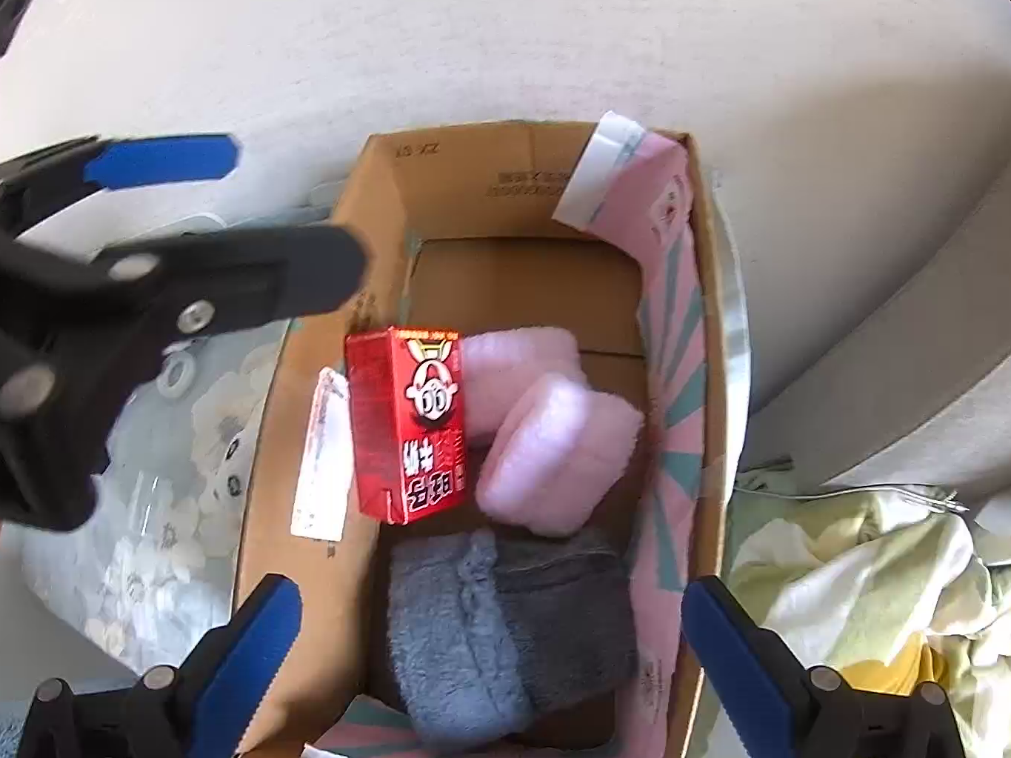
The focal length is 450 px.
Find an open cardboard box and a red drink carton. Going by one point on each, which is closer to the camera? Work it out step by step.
Open cardboard box: at (466, 166), depth ≈ 22.2 cm
Red drink carton: at (414, 425), depth ≈ 19.7 cm
Depths: 19.7 < 22.2
Answer: red drink carton
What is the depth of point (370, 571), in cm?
21.7
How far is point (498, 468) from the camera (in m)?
0.200
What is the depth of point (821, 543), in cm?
32.6
